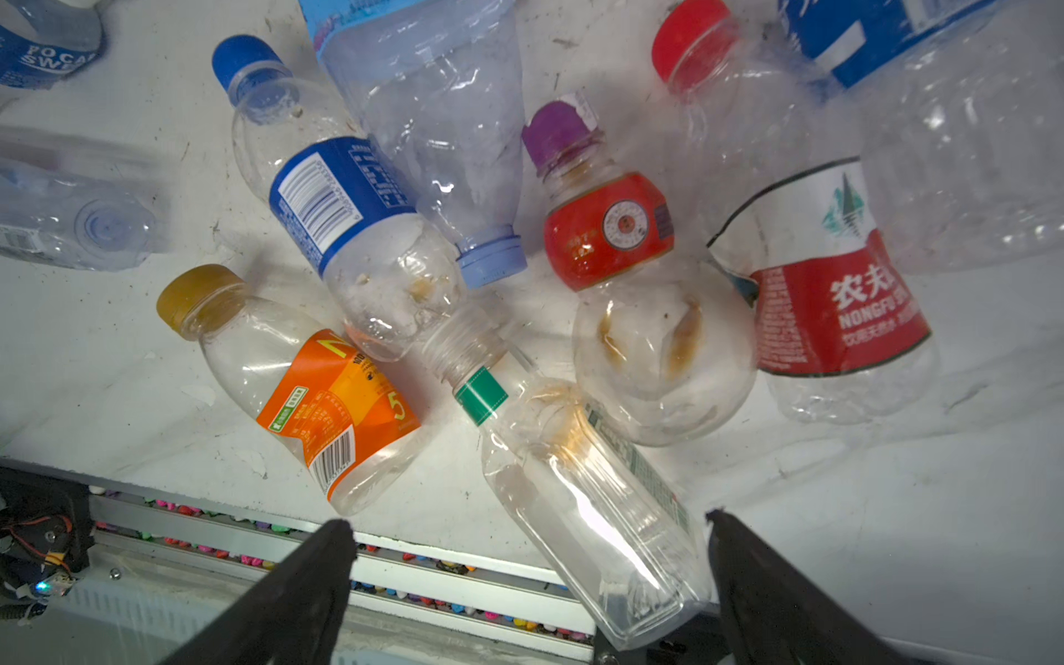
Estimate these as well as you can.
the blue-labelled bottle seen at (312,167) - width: 5.2 centimeters
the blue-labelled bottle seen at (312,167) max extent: 15.8 centimeters
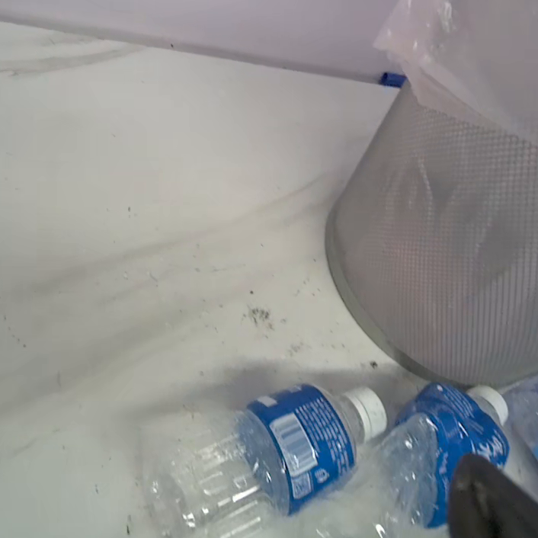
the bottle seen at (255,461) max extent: 16.4 centimeters
